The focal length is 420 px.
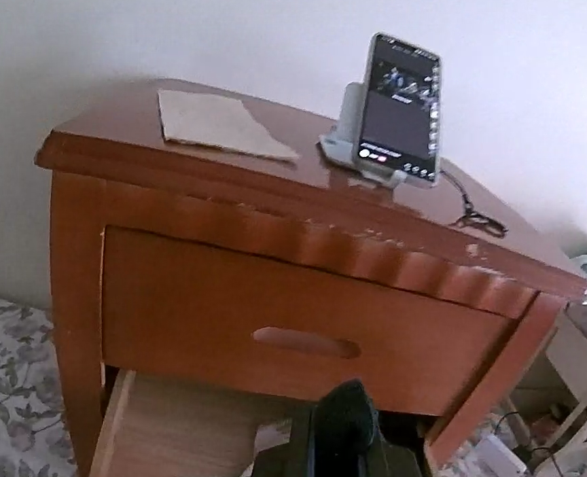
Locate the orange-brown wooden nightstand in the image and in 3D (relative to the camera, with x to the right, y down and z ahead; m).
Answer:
(276, 274), at (-0.013, 0.029, 0.330)

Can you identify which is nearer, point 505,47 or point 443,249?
point 443,249

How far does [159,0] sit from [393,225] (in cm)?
53.2

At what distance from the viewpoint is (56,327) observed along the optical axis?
0.329m

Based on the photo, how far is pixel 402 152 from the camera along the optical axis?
335 mm

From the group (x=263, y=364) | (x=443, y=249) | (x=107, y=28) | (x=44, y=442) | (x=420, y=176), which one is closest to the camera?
(x=443, y=249)

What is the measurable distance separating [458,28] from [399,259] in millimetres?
486

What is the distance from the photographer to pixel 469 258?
0.297 meters

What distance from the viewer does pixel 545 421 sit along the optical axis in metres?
0.867

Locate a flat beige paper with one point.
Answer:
(222, 125)

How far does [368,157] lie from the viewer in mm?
328

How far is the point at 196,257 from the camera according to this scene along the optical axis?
0.318 meters

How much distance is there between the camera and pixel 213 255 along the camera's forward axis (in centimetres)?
31.8

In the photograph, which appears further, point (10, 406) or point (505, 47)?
point (505, 47)

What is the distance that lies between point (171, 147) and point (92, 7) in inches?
19.14

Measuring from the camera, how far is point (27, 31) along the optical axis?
0.540 m

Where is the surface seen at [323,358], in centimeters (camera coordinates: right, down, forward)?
(2.7, 11.0, 37.1)

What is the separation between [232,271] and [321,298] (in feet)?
0.253

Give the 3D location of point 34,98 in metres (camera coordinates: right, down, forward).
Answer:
(-0.445, -0.259, 0.592)

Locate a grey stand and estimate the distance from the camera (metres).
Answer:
(348, 115), 0.349 metres
